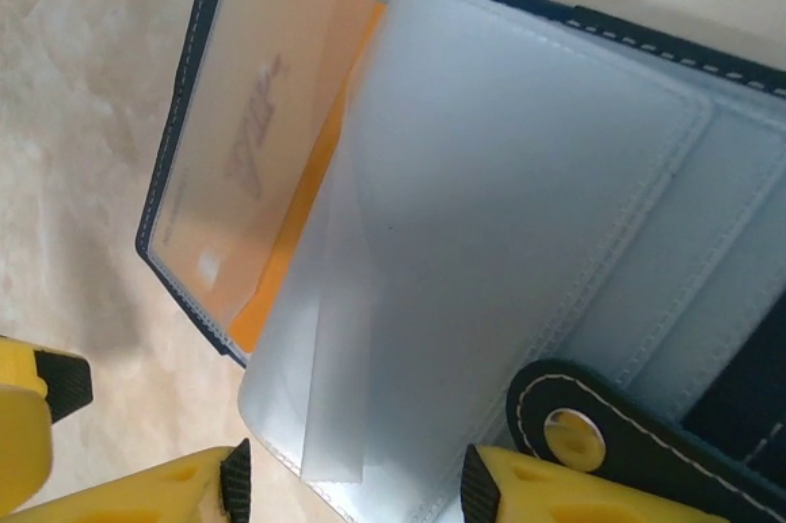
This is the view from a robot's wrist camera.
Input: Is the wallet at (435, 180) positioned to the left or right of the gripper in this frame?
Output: Looks like right.
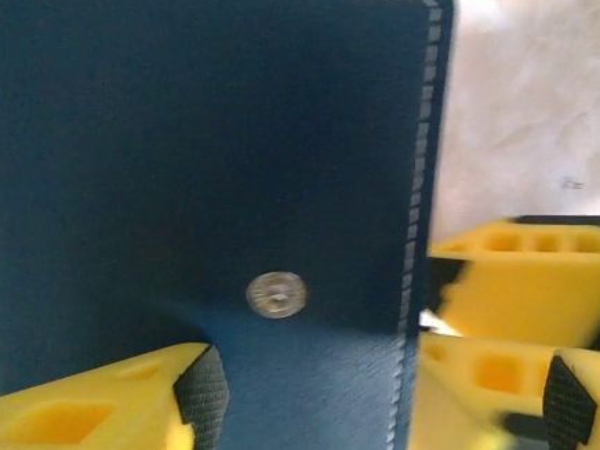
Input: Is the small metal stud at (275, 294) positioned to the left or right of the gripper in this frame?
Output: Looks like left.
